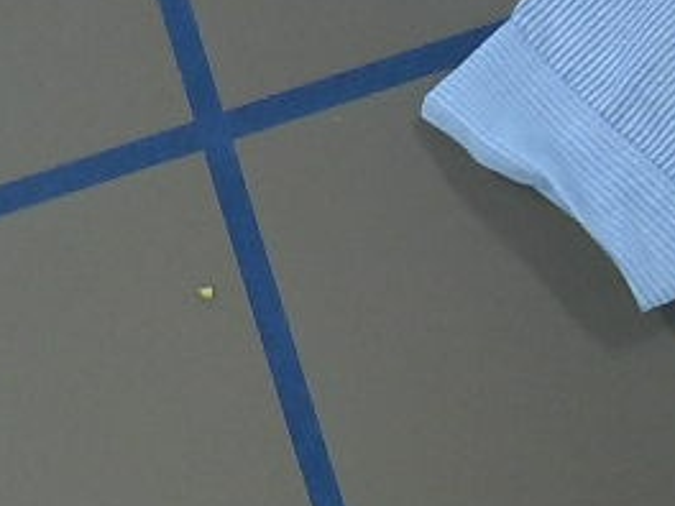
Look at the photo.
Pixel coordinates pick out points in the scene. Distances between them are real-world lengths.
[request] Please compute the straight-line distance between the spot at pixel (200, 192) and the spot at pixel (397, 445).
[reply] 10.1 centimeters
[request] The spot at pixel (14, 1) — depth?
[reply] 39.6 centimeters
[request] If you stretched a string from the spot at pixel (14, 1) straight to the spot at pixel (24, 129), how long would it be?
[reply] 4.4 centimeters
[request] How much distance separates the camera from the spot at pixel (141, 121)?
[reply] 38.6 centimeters
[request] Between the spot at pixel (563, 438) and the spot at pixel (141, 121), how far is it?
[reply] 16.7 centimeters
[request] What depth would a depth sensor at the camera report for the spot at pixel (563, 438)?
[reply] 36.3 centimeters
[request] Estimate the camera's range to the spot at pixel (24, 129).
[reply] 38.7 centimeters
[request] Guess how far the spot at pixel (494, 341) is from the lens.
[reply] 36.9 centimeters
